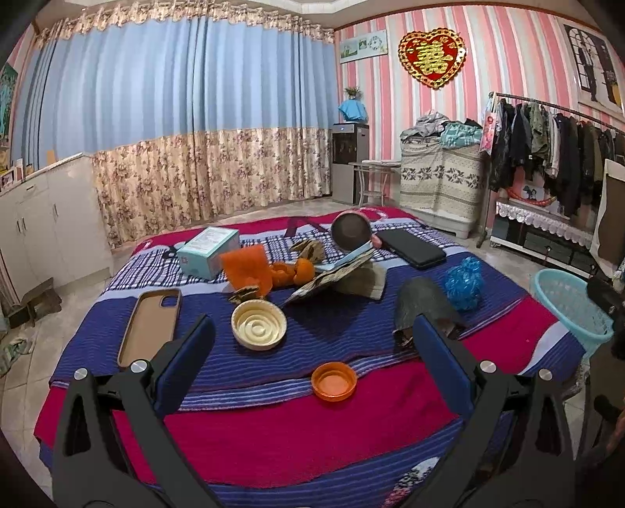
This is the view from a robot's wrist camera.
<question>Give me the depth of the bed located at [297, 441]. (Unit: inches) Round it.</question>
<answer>approximately 6 in</answer>
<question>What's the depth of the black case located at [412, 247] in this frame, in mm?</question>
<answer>approximately 425 mm</answer>
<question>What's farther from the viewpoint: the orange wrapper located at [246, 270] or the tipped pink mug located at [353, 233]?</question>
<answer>the tipped pink mug</answer>
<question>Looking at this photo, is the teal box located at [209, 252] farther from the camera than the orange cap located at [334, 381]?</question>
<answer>yes</answer>
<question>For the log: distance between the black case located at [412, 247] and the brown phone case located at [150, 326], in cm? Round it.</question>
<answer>approximately 44 cm</answer>
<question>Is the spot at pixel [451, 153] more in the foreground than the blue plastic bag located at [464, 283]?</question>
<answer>no</answer>
